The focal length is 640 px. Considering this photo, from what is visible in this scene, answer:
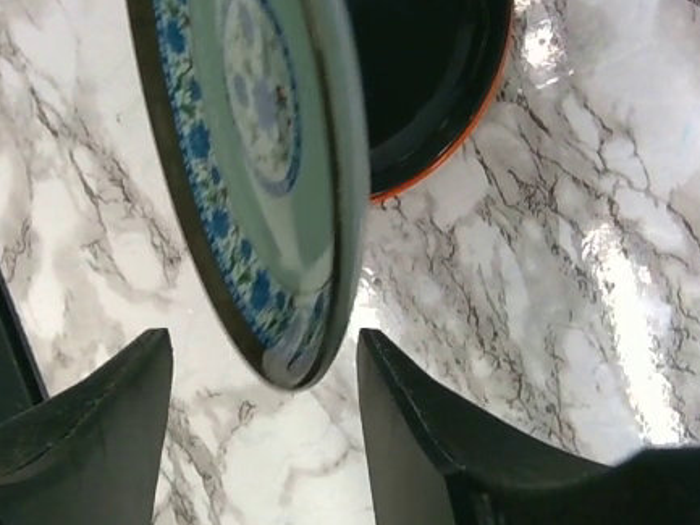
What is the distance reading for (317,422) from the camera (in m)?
0.324

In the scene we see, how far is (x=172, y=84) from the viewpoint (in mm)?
210

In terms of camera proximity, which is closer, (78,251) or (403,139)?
(403,139)

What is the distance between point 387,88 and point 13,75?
0.695ft

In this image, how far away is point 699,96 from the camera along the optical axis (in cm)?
25.7

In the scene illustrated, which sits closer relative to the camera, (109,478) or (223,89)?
(109,478)

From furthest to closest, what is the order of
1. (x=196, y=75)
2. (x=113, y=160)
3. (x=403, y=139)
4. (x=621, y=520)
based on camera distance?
(x=113, y=160) > (x=403, y=139) > (x=196, y=75) > (x=621, y=520)

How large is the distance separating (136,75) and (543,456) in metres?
0.292

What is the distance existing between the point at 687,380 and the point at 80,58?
324 mm

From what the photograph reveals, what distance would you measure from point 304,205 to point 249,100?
0.117 ft

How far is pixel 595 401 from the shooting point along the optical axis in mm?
289

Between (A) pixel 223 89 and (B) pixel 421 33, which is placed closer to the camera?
(A) pixel 223 89

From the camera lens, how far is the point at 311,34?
93 mm

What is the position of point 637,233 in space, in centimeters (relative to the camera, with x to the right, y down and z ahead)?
(11.8, -1.2, 27.2)

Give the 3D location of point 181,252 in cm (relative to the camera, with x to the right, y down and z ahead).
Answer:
(-8.8, -0.5, 32.4)

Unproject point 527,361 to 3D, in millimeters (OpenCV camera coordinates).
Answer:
(79, 44, 293)

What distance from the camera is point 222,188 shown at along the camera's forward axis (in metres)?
0.207

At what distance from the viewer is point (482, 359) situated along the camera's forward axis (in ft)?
0.976

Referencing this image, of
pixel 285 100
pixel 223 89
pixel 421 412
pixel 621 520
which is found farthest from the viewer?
pixel 223 89

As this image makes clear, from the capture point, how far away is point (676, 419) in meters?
0.283

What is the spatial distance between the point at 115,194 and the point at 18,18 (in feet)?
0.354

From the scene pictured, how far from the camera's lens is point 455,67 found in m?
0.243

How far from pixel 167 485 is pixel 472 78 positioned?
0.272 m
